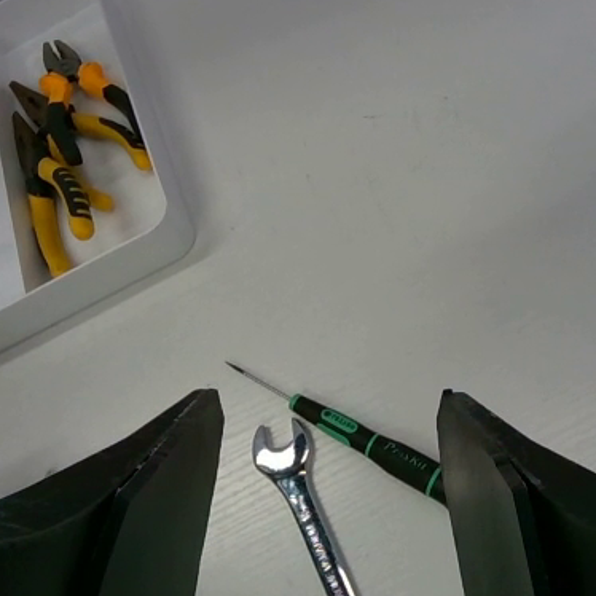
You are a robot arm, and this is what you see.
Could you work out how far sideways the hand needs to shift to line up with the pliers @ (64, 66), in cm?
Just about 19.4 cm to the left.
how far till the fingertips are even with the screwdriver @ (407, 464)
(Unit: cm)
Close to 5.9 cm.
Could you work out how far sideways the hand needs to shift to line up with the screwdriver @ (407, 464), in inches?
1.5 in to the right or so.
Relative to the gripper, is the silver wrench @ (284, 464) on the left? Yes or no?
Yes
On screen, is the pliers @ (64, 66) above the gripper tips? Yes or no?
Yes.
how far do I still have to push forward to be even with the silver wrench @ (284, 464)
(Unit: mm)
Approx. 71 mm.
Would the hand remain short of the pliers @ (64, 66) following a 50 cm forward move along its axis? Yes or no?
No
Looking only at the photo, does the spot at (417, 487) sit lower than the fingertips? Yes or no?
Yes.
